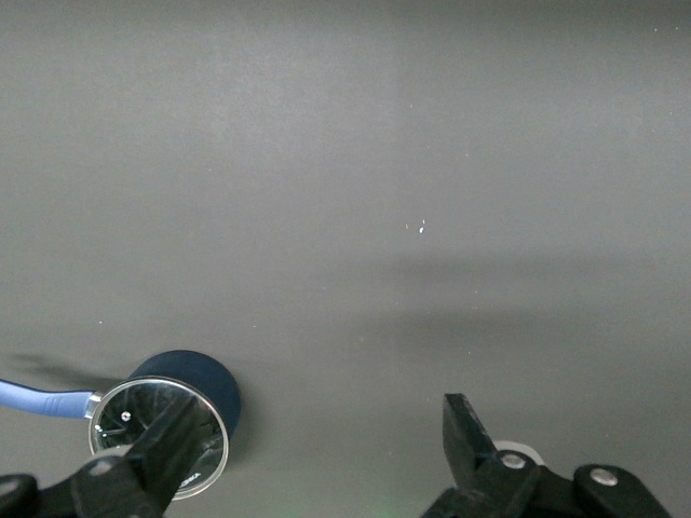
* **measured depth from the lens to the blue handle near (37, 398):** 50.7 centimeters
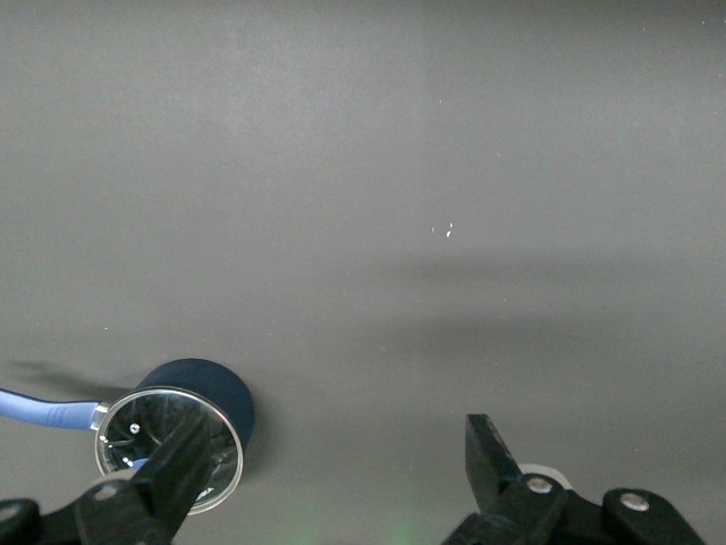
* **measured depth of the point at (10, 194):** 51.0 centimeters
